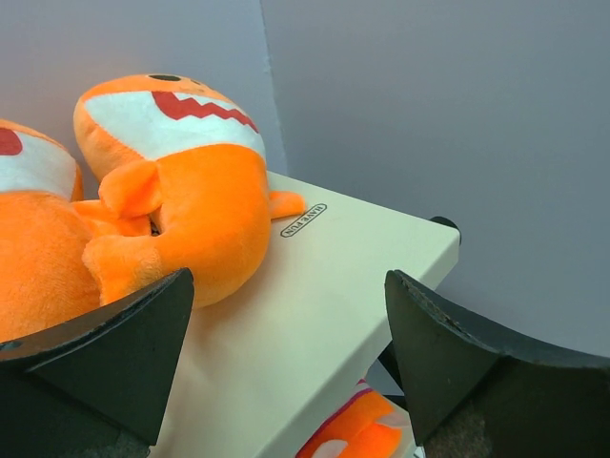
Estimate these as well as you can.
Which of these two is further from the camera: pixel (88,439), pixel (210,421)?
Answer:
pixel (210,421)
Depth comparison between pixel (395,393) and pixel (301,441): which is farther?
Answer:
pixel (395,393)
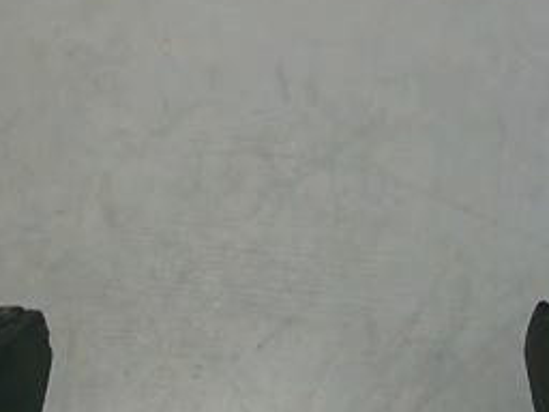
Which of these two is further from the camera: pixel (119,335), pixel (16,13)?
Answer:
pixel (16,13)
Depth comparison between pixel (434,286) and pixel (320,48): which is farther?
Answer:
pixel (320,48)
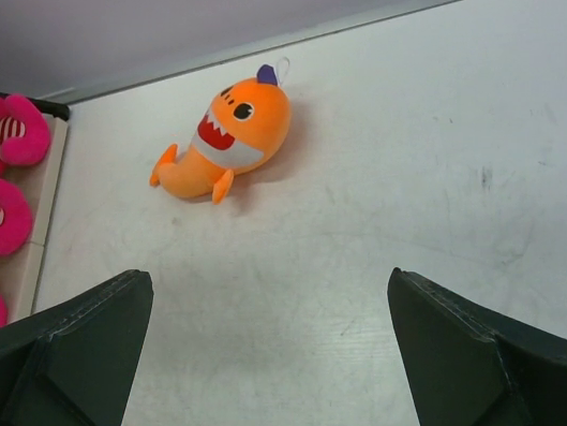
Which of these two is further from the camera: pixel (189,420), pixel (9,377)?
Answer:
pixel (189,420)
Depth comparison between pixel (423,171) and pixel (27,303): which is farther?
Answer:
pixel (27,303)
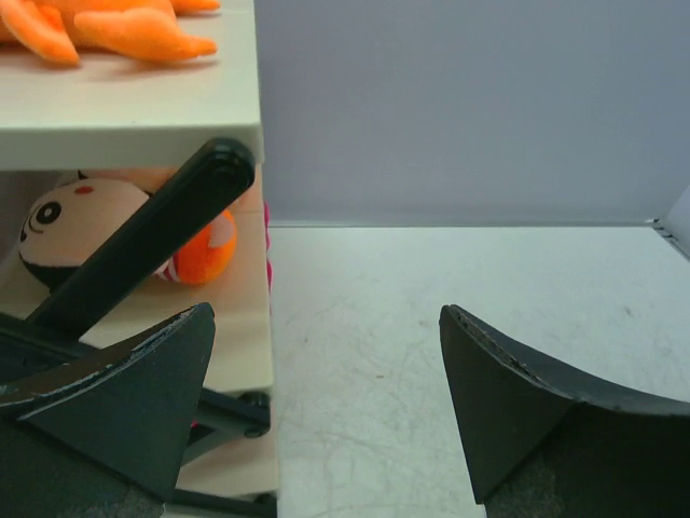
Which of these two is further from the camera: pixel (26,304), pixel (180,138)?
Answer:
pixel (26,304)
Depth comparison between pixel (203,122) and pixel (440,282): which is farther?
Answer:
pixel (440,282)
